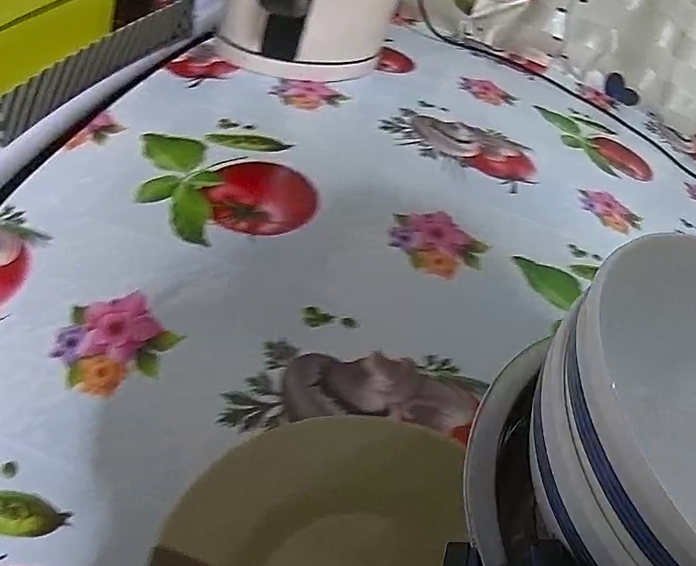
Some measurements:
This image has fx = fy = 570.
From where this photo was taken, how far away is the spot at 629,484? Somewhere near 81 mm.
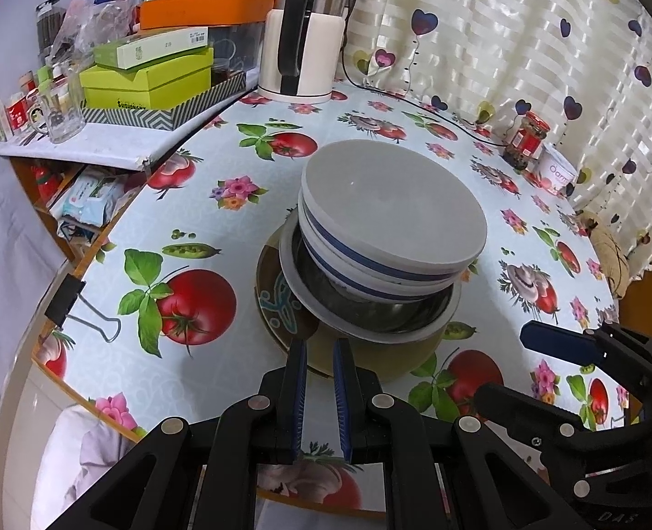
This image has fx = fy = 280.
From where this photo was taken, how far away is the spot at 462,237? Somewhere near 137 mm.
